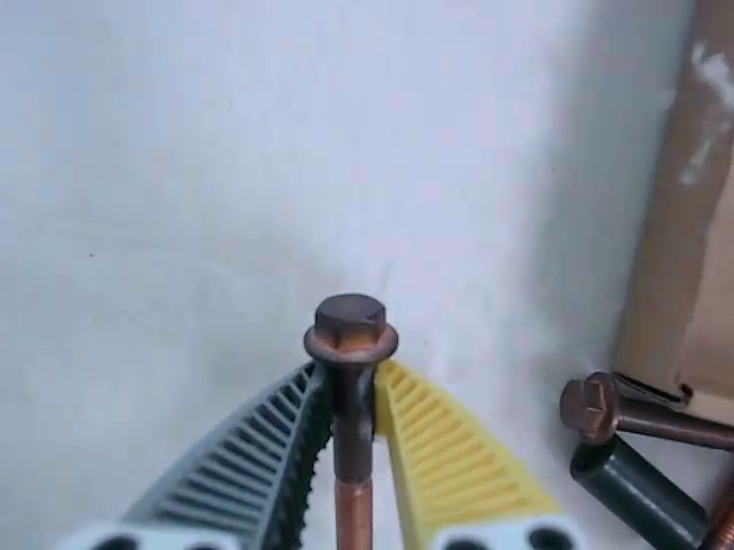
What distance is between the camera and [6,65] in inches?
6.84

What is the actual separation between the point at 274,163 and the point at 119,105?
55mm

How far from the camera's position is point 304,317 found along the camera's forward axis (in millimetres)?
166

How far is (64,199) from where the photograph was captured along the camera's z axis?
0.170 metres

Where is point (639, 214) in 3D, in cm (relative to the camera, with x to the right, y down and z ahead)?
(8.8, -2.0, 16.8)

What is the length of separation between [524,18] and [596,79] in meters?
0.032

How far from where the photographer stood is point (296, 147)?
0.171 metres

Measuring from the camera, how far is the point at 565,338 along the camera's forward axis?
0.543 ft

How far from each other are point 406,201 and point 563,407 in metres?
0.080

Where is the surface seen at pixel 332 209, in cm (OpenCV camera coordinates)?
(-1.1, -2.2, 16.9)

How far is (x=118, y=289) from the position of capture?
0.167 metres

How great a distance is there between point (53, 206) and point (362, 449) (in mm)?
127

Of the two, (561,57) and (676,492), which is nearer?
(676,492)

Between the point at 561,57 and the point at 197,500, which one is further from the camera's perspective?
the point at 561,57

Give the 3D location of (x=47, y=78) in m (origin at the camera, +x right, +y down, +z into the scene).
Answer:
(-0.107, -0.066, 0.173)

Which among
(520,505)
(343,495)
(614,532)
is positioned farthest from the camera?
(614,532)

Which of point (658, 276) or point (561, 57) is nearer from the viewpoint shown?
point (658, 276)

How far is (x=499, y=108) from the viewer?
17.2 cm

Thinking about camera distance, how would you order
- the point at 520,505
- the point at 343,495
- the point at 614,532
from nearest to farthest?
the point at 520,505 → the point at 343,495 → the point at 614,532

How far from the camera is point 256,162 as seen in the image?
0.558 feet

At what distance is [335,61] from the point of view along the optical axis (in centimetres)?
17.3

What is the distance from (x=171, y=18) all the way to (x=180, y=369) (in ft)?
0.383

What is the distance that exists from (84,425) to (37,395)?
1.8 cm
